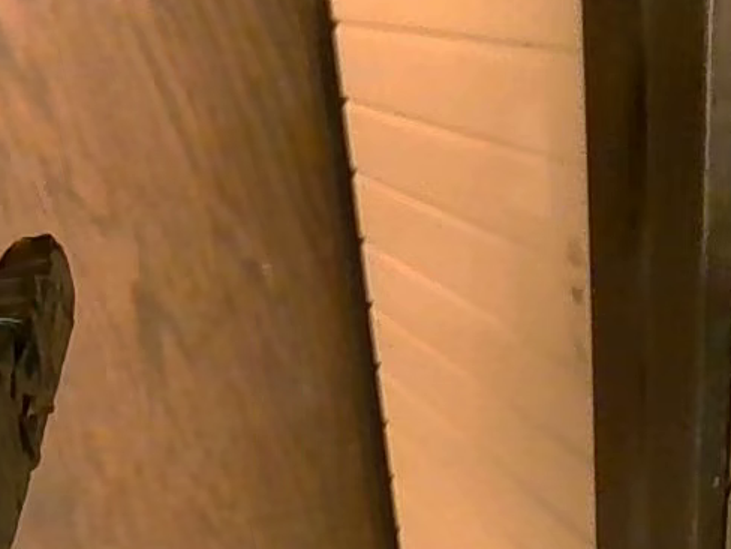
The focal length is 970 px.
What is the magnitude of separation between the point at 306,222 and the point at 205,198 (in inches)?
1.83

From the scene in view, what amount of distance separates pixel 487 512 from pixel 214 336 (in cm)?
18.9

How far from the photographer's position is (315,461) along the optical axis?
459 millimetres

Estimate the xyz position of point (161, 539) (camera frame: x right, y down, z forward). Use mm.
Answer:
(-94, 121, 432)

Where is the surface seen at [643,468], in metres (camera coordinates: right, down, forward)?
(0.047, 0.033, 0.162)

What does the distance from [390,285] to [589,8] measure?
148 millimetres

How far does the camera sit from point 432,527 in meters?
0.305

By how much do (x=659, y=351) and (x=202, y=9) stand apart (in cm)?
27.8

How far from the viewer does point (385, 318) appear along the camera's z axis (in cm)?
29.3

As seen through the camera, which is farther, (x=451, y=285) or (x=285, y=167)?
(x=285, y=167)

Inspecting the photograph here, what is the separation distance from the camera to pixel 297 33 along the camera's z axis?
1.302 feet

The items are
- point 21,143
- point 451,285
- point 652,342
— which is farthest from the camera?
point 21,143

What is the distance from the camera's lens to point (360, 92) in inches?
10.59

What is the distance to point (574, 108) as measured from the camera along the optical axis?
0.180 meters

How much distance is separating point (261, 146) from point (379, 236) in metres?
0.139

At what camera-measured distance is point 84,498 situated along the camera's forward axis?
41.0 cm

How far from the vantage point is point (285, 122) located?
40.7cm

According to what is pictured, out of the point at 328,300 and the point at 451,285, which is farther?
the point at 328,300

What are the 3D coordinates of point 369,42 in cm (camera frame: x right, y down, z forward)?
(0.1, -5.9, 25.5)

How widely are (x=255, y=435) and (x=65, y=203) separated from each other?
0.137 meters

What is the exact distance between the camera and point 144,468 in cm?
42.0

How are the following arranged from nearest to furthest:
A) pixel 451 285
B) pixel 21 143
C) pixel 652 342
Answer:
pixel 652 342
pixel 451 285
pixel 21 143

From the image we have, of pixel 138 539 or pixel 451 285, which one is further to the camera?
pixel 138 539
